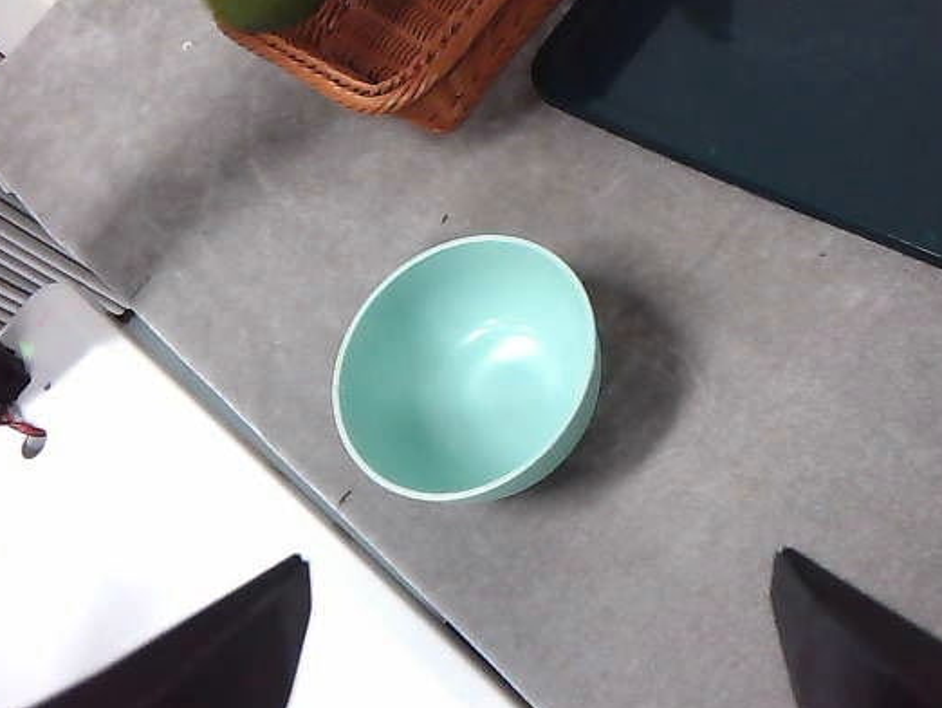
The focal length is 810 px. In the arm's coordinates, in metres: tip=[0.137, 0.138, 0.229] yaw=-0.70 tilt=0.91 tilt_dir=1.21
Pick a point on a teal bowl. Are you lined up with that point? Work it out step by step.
Teal bowl: at (468, 369)
Going straight down, the gripper lands at: (764, 706)
Error right in the picture ~ -0.120 m
Error up in the picture ~ 0.153 m
Picture right, in the arm's axes = (cos(yaw), sin(yaw)) = (cos(-0.70), sin(-0.70)) = (0.765, -0.644)
Picture up, in the arm's axes = (-sin(yaw), cos(yaw)) = (0.644, 0.765)
Move = error right * picture right + error up * picture up = -0.120 * (0.765, -0.644) + 0.153 * (0.644, 0.765) = (0.007, 0.194) m
New position = tip + move = (0.137, 0.138) + (0.007, 0.194) = (0.144, 0.332) m
Distance to move = sqrt(0.007**2 + 0.194**2) = 0.194 m
Lined up (within 0.02 m)? 0.194 >= 0.02, so no
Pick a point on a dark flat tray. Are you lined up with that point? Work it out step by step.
Dark flat tray: at (854, 87)
Going straight down, the gripper lands at: (764, 706)
Error right in the picture ~ 0.072 m
Error up in the picture ~ 0.263 m
Picture right, in the arm's axes = (cos(yaw), sin(yaw)) = (cos(-0.70), sin(-0.70)) = (0.765, -0.644)
Picture up, in the arm's axes = (-sin(yaw), cos(yaw)) = (0.644, 0.765)
Move = error right * picture right + error up * picture up = 0.072 * (0.765, -0.644) + 0.263 * (0.644, 0.765) = (0.224, 0.155) m
New position = tip + move = (0.137, 0.138) + (0.224, 0.155) = (0.361, 0.293) m
Distance to move = sqrt(0.224**2 + 0.155**2) = 0.272 m
Lined up (within 0.02 m)? 0.272 >= 0.02, so no
